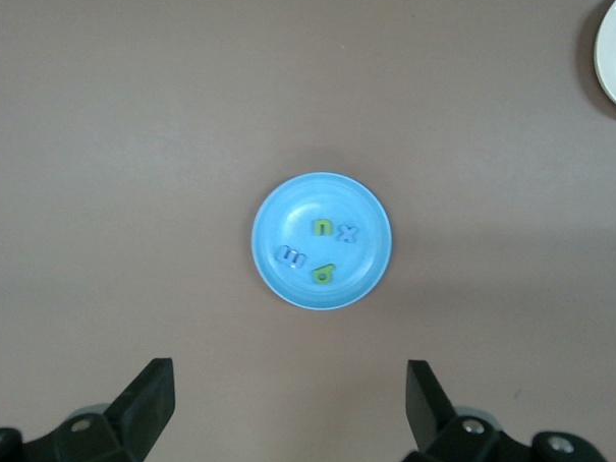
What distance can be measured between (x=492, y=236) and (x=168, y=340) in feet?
1.709

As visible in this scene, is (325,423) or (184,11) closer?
(184,11)

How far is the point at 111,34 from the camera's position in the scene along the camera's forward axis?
0.562 m

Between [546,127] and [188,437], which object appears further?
[188,437]

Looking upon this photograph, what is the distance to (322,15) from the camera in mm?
564

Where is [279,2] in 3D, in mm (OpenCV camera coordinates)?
(-40, -326, 561)

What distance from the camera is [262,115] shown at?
1.890 feet

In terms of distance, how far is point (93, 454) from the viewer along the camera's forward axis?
0.297 feet

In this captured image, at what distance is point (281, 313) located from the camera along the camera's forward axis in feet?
1.980

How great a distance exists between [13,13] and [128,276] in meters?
0.400

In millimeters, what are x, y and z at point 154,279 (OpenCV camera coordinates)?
(-231, 73, 596)

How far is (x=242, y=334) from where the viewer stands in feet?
1.988

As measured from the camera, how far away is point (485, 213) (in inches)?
23.36

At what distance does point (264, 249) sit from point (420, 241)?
0.770 ft

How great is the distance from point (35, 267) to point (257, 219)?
34.5 cm

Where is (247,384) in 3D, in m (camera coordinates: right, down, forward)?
(-0.093, 0.239, 0.613)

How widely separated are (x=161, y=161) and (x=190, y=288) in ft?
0.635

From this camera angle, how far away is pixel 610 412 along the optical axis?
0.625m

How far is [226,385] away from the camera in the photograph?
0.613 meters

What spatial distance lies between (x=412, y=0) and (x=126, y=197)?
50.6cm
